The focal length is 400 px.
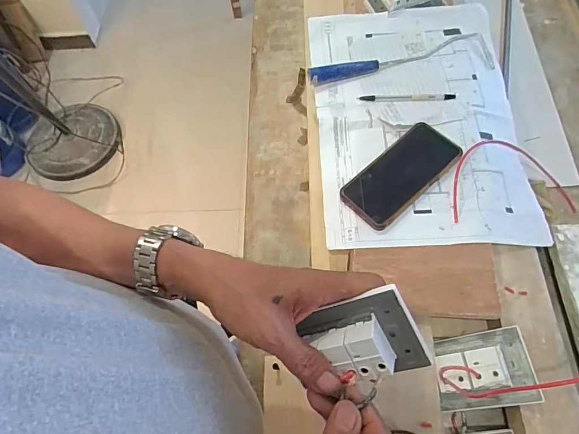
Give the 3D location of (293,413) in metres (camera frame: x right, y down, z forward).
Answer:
(0.005, 0.229, 0.460)

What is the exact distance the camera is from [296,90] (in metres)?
0.719

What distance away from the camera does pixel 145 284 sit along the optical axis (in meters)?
0.328

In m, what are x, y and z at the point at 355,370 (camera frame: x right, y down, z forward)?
(0.051, 0.117, 0.302)

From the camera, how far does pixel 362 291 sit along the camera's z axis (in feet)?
1.004

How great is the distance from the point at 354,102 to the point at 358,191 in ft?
0.532

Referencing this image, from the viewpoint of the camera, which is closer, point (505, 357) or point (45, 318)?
point (45, 318)

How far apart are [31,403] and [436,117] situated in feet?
1.843

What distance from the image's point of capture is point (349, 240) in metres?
0.504

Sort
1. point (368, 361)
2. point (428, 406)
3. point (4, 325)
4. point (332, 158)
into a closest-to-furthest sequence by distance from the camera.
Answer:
point (4, 325) < point (368, 361) < point (428, 406) < point (332, 158)

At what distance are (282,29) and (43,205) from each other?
0.630 m

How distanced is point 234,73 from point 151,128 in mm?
586

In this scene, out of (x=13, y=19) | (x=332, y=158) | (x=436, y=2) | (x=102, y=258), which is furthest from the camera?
(x=13, y=19)

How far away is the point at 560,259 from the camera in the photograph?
518mm

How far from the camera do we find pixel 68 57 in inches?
86.61

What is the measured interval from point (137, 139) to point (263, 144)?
5.649 ft

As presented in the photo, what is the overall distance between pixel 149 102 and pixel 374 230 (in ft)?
6.051

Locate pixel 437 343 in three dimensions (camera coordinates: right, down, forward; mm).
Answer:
(182, 156, 486)

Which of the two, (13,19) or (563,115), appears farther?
(13,19)

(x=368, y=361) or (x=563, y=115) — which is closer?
(x=368, y=361)

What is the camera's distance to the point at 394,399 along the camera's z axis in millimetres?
437

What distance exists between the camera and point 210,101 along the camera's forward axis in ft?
6.481

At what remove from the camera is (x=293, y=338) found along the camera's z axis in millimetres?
290
